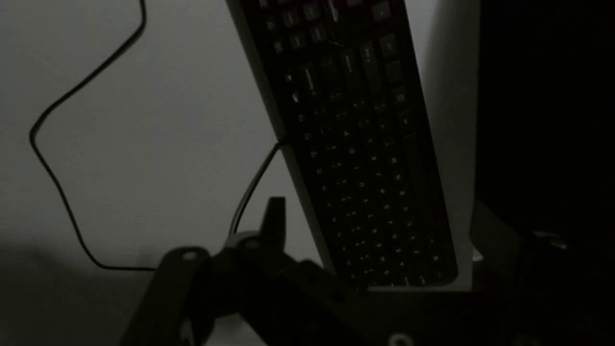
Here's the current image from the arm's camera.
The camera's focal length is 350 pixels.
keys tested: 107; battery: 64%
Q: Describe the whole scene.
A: A dark keyboard lies at an angle on a pale grey surface in very dim light. A thin dark cable curves across the left side, and dark gripper parts show along the bottom. The right side is mostly taken up by a dark shape that is hard to make out.
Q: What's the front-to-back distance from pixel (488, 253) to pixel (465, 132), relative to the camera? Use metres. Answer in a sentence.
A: The distance from the camera to pixel (465, 132) exceeds that to pixel (488, 253) by 0.220 m.
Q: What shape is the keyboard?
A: It is a long rectangle.
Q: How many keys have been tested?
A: 107 keys
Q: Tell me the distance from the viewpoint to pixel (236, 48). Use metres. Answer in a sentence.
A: Relative to the camera, pixel (236, 48) sits at a depth of 0.331 m.
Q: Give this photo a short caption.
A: Dim view from above a work surface
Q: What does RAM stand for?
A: Random access memory
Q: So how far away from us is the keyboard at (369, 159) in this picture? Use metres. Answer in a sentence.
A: The keyboard at (369, 159) has a depth from the camera of 0.356 m.
